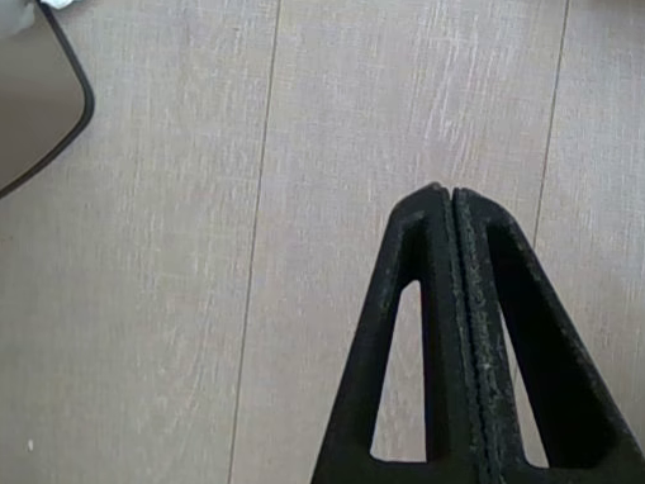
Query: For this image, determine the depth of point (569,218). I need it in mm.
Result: 610
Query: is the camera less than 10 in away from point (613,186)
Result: no
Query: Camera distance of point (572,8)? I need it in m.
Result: 0.594
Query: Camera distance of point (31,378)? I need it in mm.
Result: 639
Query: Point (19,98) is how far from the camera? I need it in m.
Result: 0.482
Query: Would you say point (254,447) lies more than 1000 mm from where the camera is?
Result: no
